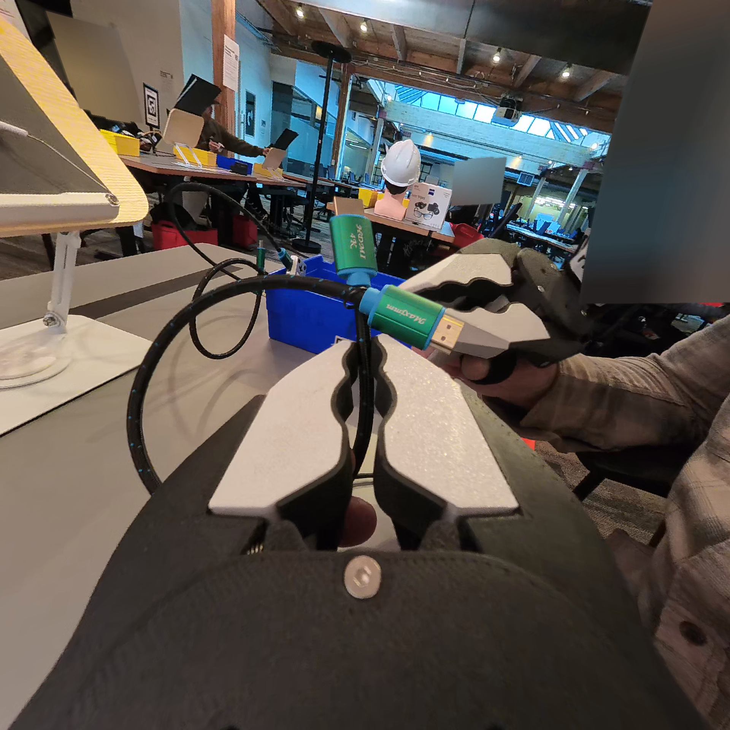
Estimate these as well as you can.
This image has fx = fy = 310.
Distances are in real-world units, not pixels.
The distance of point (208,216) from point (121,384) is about 143.0 inches.
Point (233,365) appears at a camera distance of 16.5 inches.
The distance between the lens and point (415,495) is 2.6 inches.
